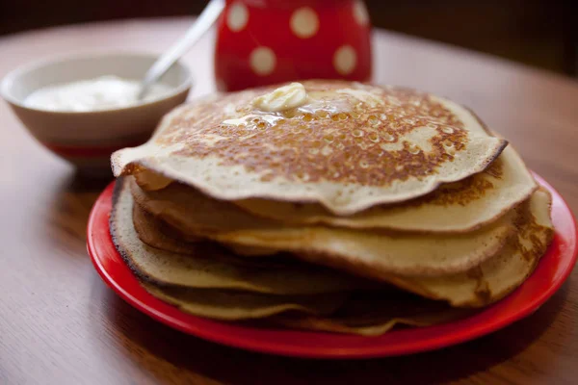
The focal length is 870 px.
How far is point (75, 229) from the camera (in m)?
0.488
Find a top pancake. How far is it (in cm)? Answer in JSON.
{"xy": [317, 146], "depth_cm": 39.6}
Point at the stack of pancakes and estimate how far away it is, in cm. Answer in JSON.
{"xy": [327, 208], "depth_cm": 36.2}
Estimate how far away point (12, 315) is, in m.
0.411
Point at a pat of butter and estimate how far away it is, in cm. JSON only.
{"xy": [282, 98], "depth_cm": 43.3}
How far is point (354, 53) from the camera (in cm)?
57.1
